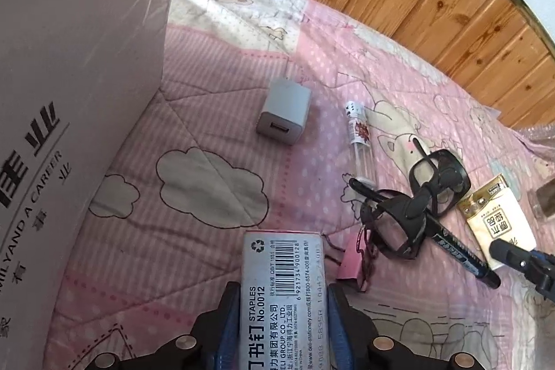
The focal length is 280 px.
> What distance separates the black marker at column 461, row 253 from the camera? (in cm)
Depth: 19.0cm.
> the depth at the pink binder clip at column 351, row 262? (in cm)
Depth: 15.3cm.
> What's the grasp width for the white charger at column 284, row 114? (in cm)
3.0cm, roughly.
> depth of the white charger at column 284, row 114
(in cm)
Close to 16.8cm.
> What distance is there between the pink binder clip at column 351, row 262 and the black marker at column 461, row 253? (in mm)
Close to 112mm.
